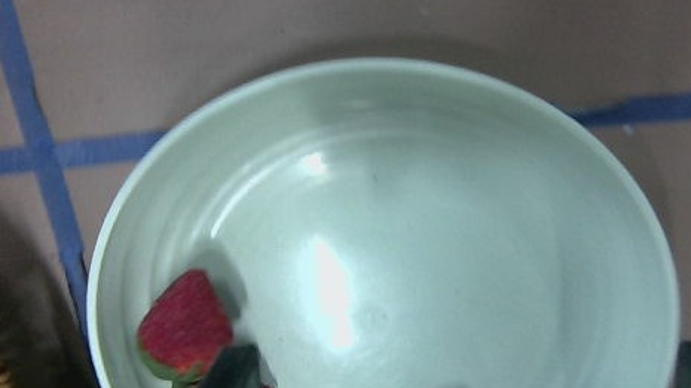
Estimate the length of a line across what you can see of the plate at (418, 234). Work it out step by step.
Actual size ≈ 19.1 cm
Edge pixels: (88, 309), (679, 309)
Apparent size = 679 − 88 = 591 px
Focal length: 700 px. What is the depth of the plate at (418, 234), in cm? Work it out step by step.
Depth = focal length × actual size / apparent size = 700 × 19.1 / 591 = 22.6 cm
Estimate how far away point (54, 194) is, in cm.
23.9
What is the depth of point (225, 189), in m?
0.231
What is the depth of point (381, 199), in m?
0.234
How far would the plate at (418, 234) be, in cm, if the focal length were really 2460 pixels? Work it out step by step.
Depth = focal length × actual size / apparent size = 2460 × 19.1 / 591 = 79.5 cm
